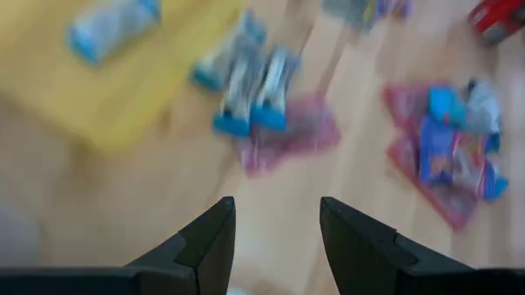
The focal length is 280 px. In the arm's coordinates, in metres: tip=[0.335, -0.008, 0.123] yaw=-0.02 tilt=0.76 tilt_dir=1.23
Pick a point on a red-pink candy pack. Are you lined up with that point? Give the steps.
Red-pink candy pack: pixel (312, 135)
Going straight down, the gripper lands at: (220, 238)
Error right in the picture ~ 0.087 m
Error up in the picture ~ 0.101 m
Picture right, in the arm's axes = (cos(yaw), sin(yaw)) = (cos(-0.02), sin(-0.02)) = (1.000, -0.020)
Picture up, in the arm's axes = (-sin(yaw), cos(yaw)) = (0.020, 1.000)
Move = error right * picture right + error up * picture up = 0.087 * (1.000, -0.020) + 0.101 * (0.020, 1.000) = (0.089, 0.099) m
Target = tip + move = (0.335, -0.008) + (0.089, 0.099) = (0.424, 0.091) m
Length of the move = sqrt(0.089**2 + 0.099**2) = 0.133 m
Lined up (within 0.02 m)? 0.133 >= 0.02, so no
